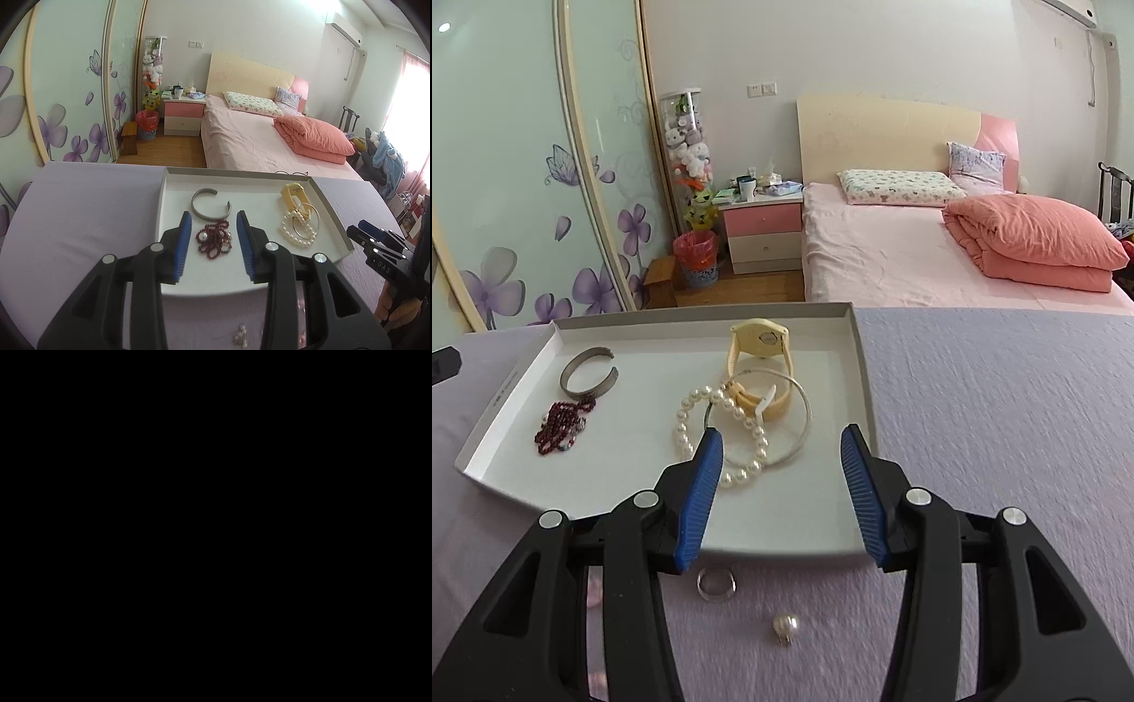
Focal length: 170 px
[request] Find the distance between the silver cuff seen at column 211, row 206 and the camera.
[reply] 0.28 meters
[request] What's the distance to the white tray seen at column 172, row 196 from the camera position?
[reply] 0.27 meters
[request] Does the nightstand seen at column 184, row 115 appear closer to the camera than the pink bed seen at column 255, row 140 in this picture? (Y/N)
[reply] N
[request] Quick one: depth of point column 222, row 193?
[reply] 0.30 meters
